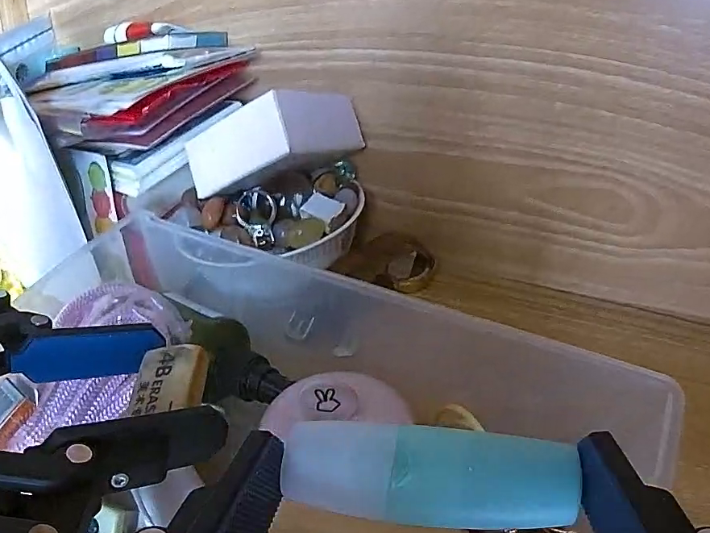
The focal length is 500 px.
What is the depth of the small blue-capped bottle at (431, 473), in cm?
11.8
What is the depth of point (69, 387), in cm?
15.3
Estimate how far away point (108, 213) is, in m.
0.235
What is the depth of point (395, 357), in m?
0.190
